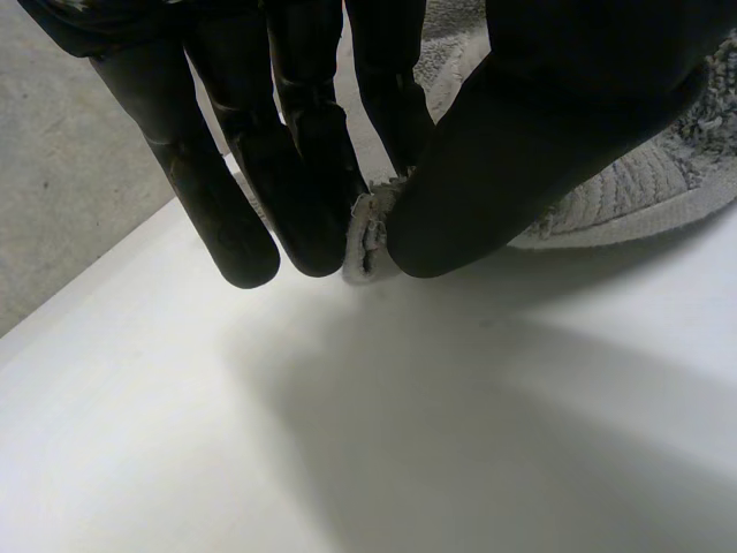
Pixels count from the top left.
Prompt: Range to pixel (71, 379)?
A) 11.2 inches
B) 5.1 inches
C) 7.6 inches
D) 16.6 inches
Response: A

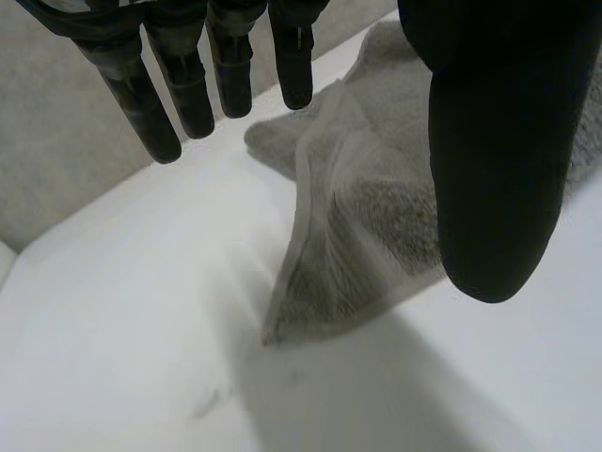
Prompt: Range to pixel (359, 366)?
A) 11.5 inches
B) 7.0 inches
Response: B

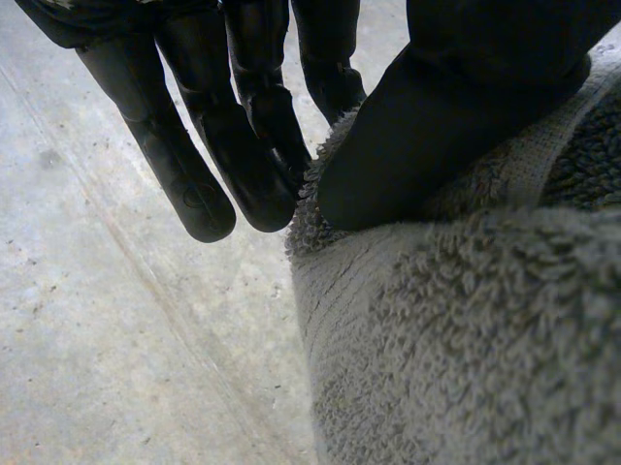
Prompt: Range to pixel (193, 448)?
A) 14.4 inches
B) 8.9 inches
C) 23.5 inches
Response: C

